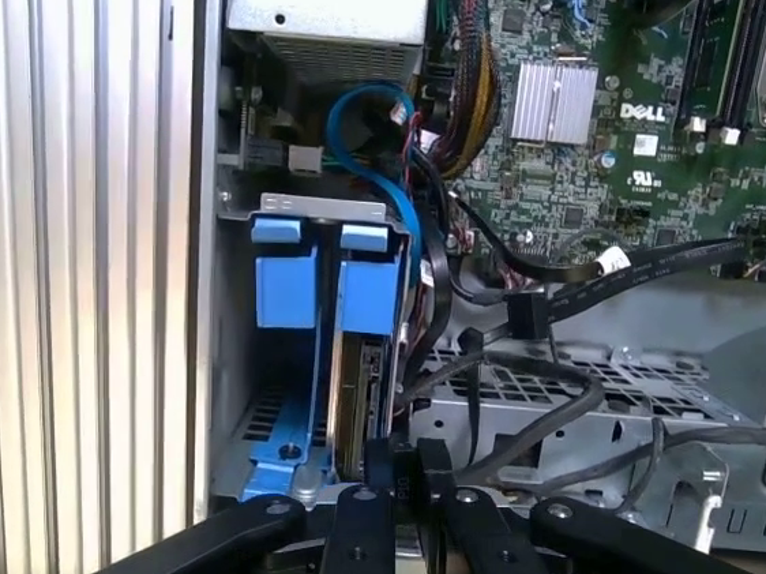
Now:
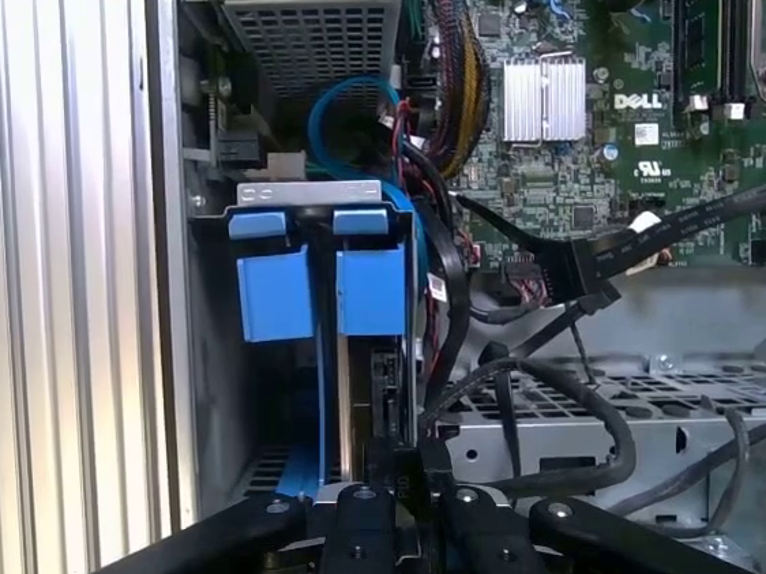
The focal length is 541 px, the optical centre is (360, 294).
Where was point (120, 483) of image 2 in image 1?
[130, 404]
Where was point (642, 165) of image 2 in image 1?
[636, 174]
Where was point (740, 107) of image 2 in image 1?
[736, 133]
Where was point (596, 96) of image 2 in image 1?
[604, 102]
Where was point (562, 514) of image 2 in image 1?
on the gripper
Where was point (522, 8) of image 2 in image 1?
[547, 7]
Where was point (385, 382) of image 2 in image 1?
[370, 370]
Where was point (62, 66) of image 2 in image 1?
[94, 9]
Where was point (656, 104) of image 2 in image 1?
[659, 117]
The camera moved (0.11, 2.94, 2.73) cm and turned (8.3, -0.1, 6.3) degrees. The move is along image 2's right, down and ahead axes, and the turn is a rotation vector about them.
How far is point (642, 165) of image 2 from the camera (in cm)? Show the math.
Match in image 1: (636, 174)
Lens distortion: small
Corrected for the turn = (636, 174) rotated by (-8.3, 0.1, -6.3) degrees = (620, 225)
Shift in y = 225 - 165 = 60 px
Pixels from centre = 225 - 294 = -69 px
Depth = (focal length * move down - pixels from centre * move ahead) / shift = (541 * 2.94 - (-69) * 2.73) / 60 = (1590.54 - (-188.37)) / 60 = 1778.91 / 60 = 29.6 cm
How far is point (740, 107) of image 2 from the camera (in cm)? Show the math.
Match in image 1: (736, 133)
Lens distortion: small
Corrected for the turn = (736, 133) rotated by (-8.3, 0.1, -6.3) degrees = (709, 177)
Shift in y = 177 - 107 = 70 px
Pixels from centre = 177 - 294 = -117 px
Depth = (focal length * move down - pixels from centre * move ahead) / shift = (541 * 2.94 - (-117) * 2.73) / 70 = (1590.54 - (-319.41)) / 70 = 1909.95 / 70 = 27.3 cm
